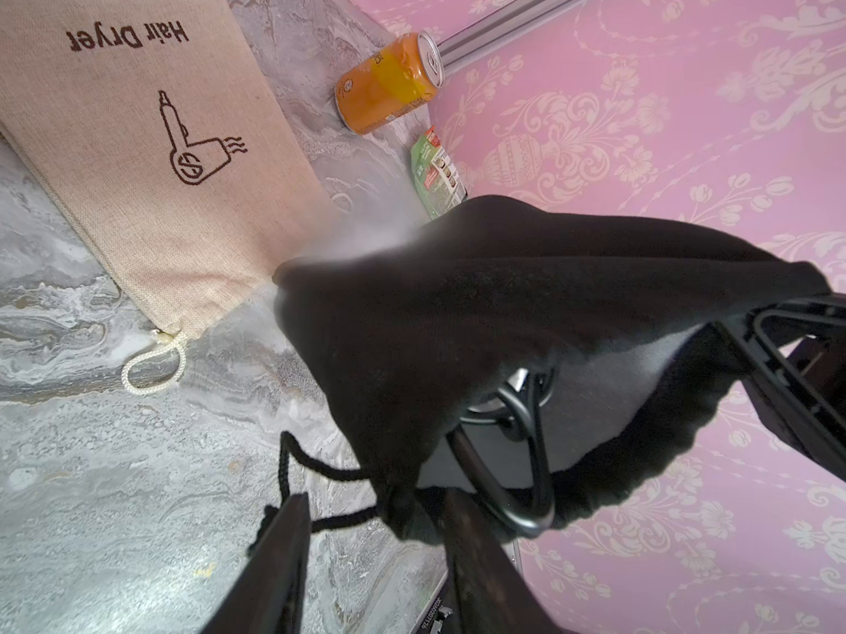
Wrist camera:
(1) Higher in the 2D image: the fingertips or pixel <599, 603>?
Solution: the fingertips
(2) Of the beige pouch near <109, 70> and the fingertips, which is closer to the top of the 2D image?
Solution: the beige pouch near <109, 70>
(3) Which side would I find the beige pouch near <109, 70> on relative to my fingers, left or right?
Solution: left
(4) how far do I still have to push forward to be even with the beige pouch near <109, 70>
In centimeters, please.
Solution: around 22.0 cm
